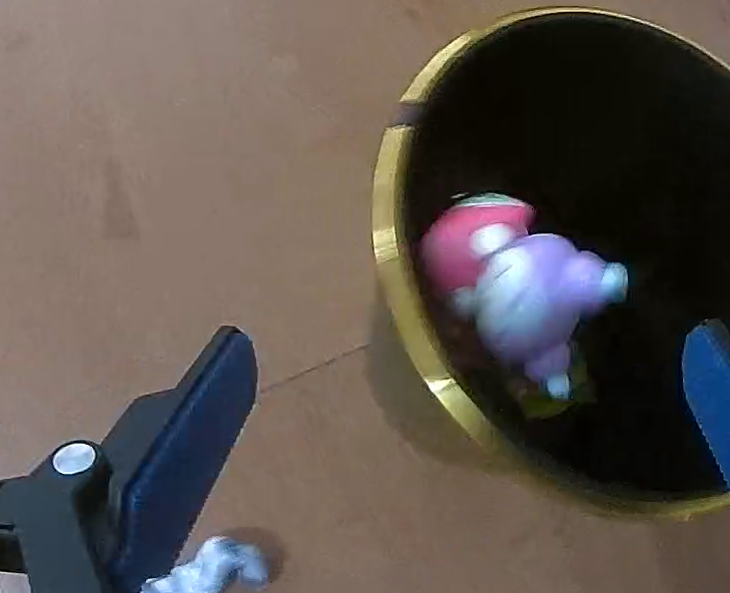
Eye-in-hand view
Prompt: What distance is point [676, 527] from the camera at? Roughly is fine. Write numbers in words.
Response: Forty-four centimetres

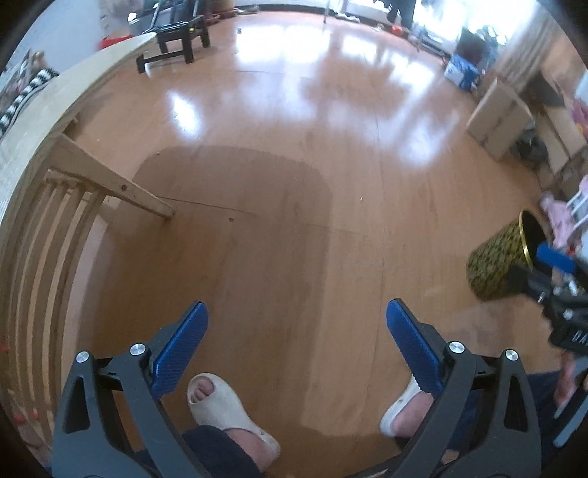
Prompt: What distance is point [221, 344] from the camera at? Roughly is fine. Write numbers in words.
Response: Forty-three centimetres

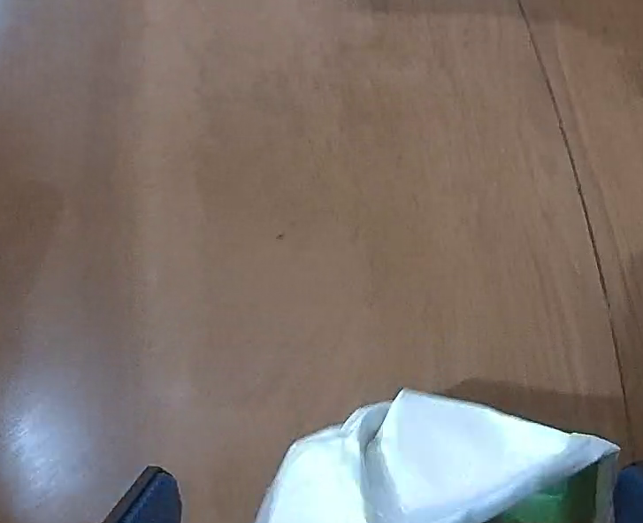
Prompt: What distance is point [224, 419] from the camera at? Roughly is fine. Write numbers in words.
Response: Fourteen centimetres

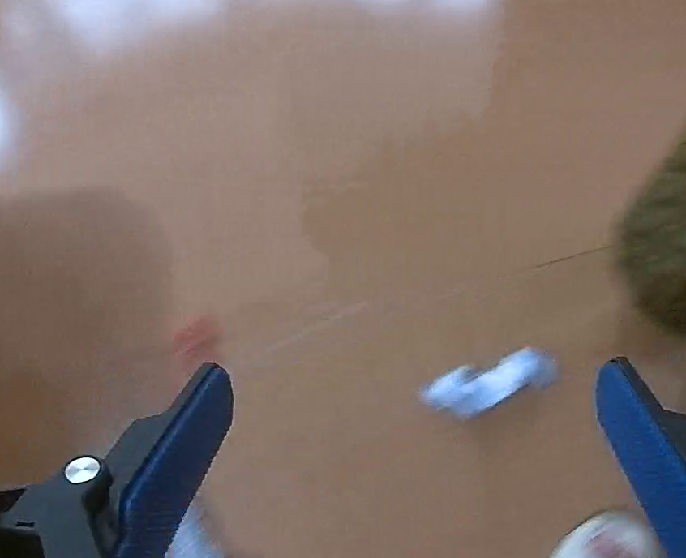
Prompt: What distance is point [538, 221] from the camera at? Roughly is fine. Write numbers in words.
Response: Fifty-one centimetres

